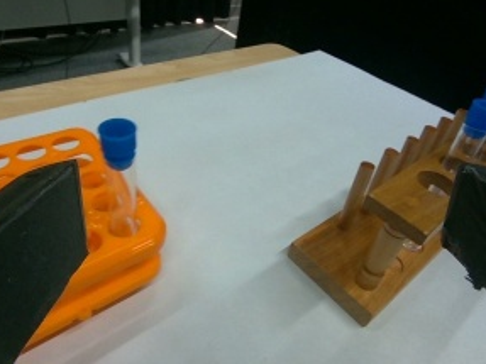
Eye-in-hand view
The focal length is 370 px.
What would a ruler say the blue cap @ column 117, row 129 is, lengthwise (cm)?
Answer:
2.3
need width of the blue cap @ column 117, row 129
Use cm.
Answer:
1.4
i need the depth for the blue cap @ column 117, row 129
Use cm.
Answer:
16.0
